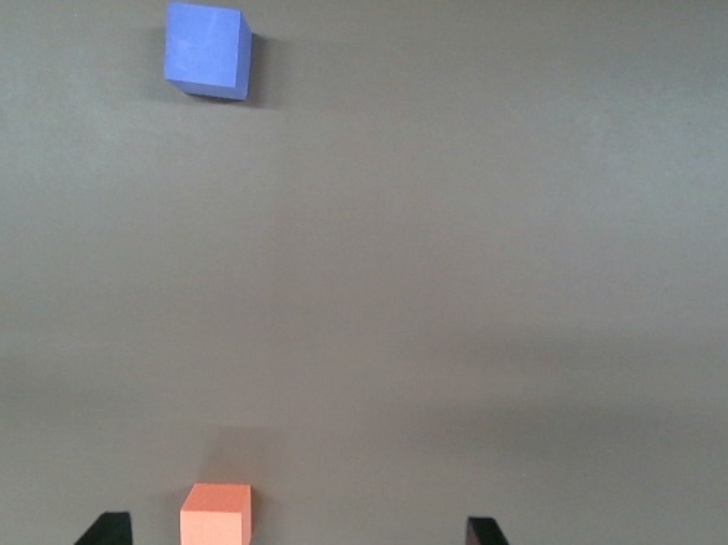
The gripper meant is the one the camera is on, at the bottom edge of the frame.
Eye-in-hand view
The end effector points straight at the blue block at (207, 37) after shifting 9.7 centimeters left and 25.7 centimeters up.
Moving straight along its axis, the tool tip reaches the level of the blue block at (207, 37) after 33.1 centimeters.
